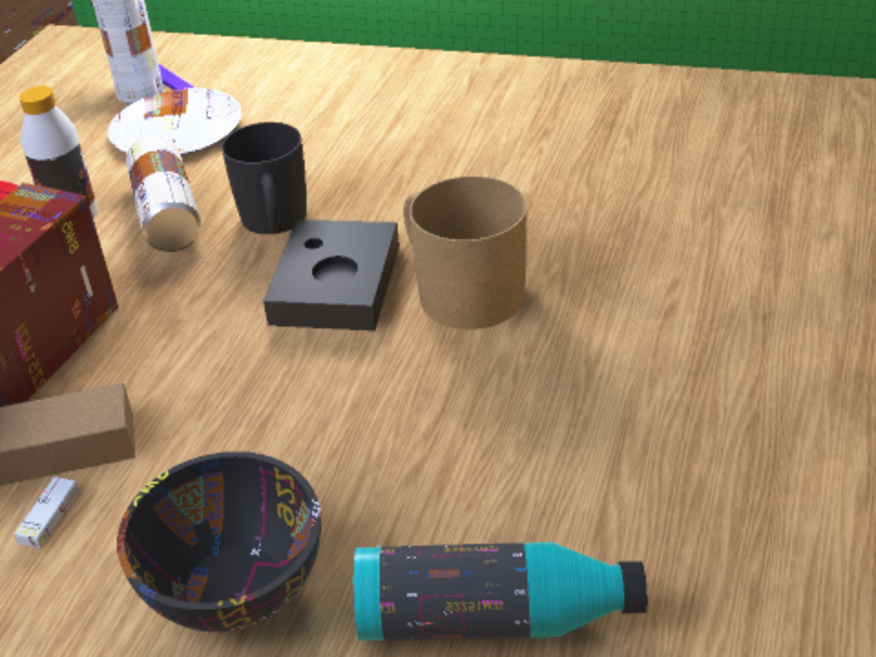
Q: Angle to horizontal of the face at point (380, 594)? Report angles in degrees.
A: About 38 deg
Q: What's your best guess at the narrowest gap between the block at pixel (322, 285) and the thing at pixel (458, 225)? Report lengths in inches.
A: About 0.6 inches
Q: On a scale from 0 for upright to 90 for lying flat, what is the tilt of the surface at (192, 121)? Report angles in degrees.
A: About 90 deg
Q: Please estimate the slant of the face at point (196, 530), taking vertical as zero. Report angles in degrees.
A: About 37 deg
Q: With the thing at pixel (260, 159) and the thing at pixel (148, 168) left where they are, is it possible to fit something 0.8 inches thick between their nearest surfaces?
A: Yes
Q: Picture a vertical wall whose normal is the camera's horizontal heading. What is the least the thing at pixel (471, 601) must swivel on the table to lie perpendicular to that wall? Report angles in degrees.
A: About 88 deg
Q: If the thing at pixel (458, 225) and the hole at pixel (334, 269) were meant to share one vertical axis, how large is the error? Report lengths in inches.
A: About 4.4 inches
